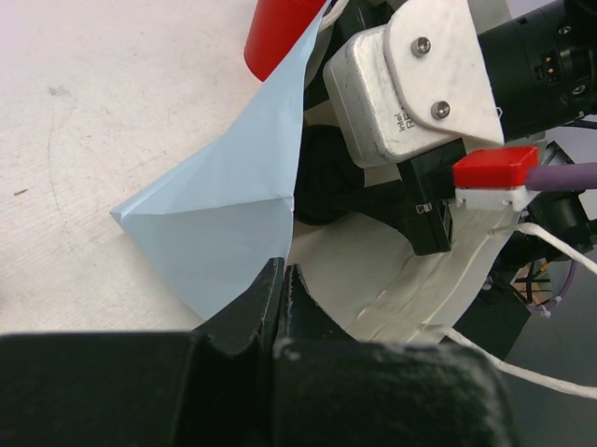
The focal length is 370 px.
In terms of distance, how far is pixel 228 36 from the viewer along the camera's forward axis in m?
0.53

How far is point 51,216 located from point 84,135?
0.10 metres

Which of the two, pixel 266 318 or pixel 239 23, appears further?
pixel 239 23

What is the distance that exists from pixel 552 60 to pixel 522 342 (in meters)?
0.46

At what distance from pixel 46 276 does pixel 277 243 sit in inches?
11.73

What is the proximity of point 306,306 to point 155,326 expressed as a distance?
11.92 inches

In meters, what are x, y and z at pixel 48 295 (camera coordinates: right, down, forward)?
(-0.228, 0.062, 0.333)

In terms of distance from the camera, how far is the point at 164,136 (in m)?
0.43

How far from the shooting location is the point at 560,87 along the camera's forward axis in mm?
161

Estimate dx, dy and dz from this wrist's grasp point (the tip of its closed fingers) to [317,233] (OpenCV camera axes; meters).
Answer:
(0.024, -0.012, 0.185)

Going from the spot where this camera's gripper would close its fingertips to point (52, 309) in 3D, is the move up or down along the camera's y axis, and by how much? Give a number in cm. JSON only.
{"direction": "down", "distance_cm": 5.7}

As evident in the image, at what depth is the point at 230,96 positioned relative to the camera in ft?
1.60

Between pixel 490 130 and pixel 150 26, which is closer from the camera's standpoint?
pixel 490 130

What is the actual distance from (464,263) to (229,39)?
47.1 cm

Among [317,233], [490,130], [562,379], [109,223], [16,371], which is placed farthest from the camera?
[562,379]

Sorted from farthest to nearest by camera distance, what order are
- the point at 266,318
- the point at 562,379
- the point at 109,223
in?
the point at 562,379 → the point at 109,223 → the point at 266,318

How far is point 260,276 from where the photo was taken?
0.409 feet

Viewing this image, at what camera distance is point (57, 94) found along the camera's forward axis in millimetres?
407

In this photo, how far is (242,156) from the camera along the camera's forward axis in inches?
6.21

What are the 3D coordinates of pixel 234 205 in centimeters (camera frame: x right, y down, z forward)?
(-2.7, -1.0, 16.0)

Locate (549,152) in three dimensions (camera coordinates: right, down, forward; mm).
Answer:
(491, -146, 702)

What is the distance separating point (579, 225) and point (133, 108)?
534 mm

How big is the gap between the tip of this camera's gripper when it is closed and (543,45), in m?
0.15

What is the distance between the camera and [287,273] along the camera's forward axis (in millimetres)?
131

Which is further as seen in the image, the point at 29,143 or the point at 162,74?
the point at 162,74

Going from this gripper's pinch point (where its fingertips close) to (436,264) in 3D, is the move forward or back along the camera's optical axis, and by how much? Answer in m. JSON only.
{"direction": "forward", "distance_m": 0.072}

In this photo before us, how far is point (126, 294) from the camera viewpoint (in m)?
0.35
